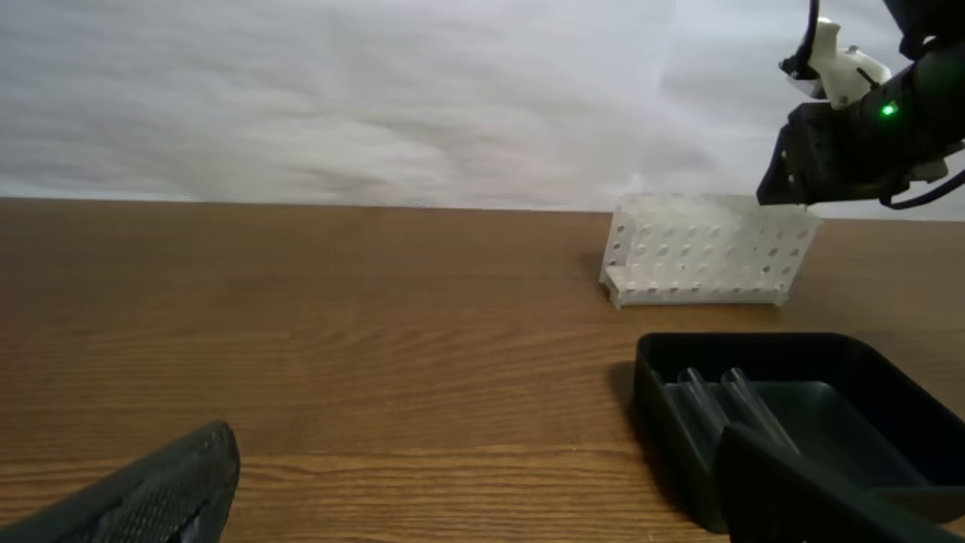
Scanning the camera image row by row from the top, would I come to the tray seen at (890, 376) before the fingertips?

Yes.

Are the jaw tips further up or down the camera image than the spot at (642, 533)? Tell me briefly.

In the camera image, the jaw tips appear further up.

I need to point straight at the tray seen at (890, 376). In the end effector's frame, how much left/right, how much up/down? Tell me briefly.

Move 28.1 centimeters to the right and 14.3 centimeters down.

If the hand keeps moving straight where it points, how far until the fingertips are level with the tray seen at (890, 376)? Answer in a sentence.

The along-axis distance from the fingertips to the tray seen at (890, 376) works out to 22.0 centimeters.

